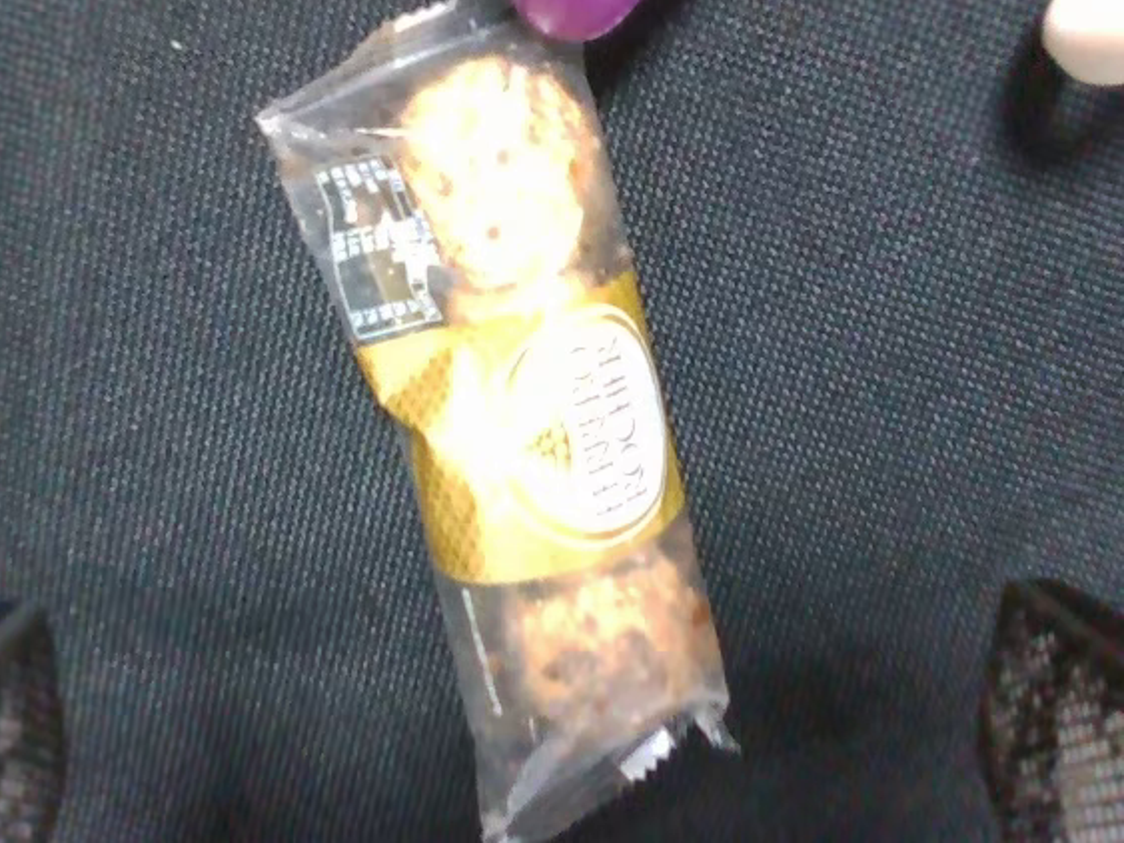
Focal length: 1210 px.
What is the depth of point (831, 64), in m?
0.204
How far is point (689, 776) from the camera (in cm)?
23.5
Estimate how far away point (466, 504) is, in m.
0.191
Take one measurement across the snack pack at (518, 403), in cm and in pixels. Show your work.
Actual size ~ 13.4 cm
Opposite edges: (397, 19), (636, 779)
Size in pixels = sqrt((636 - 397)**2 + (779 - 19)**2) = 797 px
